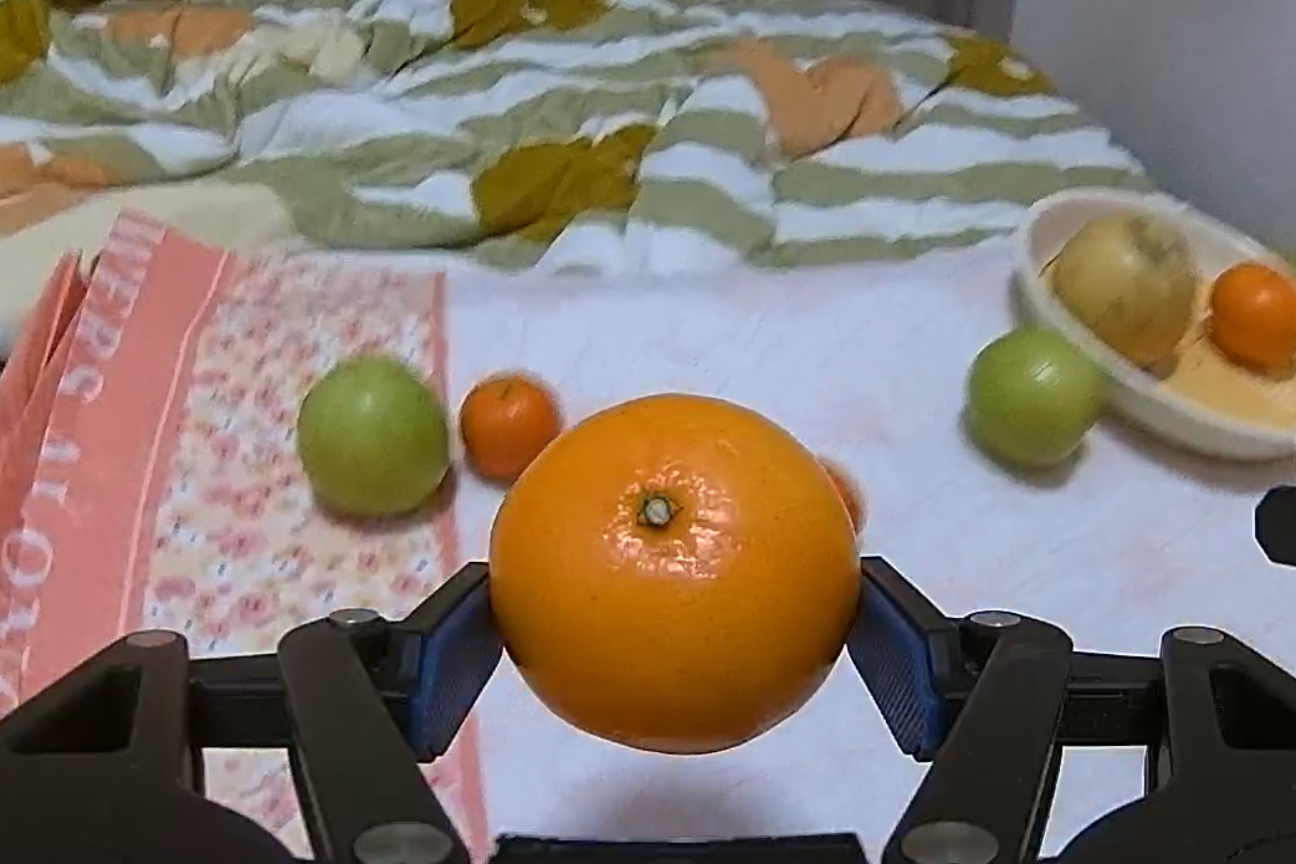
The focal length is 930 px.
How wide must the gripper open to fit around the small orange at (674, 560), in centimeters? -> 5.2 centimeters
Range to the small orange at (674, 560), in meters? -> 0.120 meters
